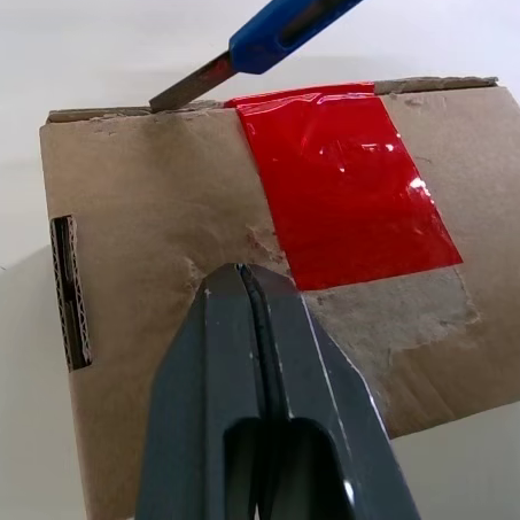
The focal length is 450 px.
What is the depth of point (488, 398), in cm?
10.0
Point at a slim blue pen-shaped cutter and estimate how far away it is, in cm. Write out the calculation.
Pixel: (300, 21)
Edges: (262, 9), (291, 52)
Apparent span = √((291 − 262)² + (52 − 9)²) = 52 px
True span ≈ 1.1 cm
Depth = focal length × true span ÷ apparent span = 450 × 1.1 ÷ 52 = 9.5 cm
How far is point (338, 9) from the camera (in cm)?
9.2
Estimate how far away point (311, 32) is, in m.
0.099
